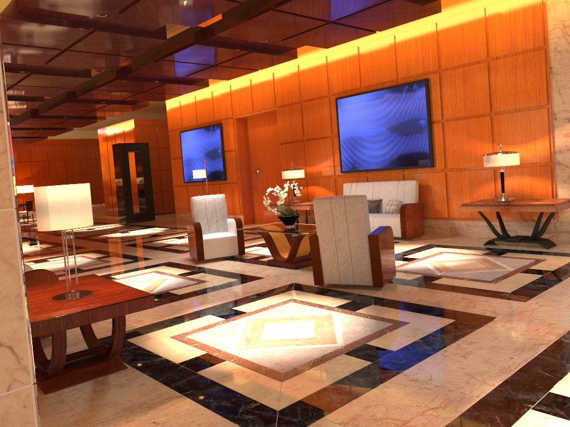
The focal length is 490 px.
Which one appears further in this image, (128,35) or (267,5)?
(128,35)

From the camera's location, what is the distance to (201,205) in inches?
300

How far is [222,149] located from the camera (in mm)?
12407

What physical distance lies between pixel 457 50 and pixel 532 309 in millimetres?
4926

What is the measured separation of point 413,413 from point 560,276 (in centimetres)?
322

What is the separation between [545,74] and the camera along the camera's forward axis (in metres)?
6.76

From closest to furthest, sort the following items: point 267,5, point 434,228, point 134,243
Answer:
point 267,5 → point 434,228 → point 134,243

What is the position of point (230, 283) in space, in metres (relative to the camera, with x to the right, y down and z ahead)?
(-0.63, 1.04, 5.70)

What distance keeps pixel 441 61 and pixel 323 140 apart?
2.88 meters

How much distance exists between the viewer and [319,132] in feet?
32.7

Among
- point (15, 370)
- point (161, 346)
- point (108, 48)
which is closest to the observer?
point (15, 370)

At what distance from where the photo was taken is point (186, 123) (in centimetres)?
1366

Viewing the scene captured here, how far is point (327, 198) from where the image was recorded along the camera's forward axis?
4916mm

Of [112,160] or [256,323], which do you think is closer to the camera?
[256,323]

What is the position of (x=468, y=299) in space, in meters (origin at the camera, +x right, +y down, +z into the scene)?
(1.62, 0.93, 4.35)

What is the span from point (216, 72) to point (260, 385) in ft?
25.3

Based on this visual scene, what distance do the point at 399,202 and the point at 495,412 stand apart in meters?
5.99

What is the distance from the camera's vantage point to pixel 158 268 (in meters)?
7.03

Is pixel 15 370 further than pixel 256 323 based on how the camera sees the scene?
No

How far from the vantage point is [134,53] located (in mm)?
7744

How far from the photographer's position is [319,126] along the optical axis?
996 centimetres

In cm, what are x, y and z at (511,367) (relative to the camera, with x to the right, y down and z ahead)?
(133, 102, 289)

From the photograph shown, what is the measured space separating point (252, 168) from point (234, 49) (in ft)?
15.0
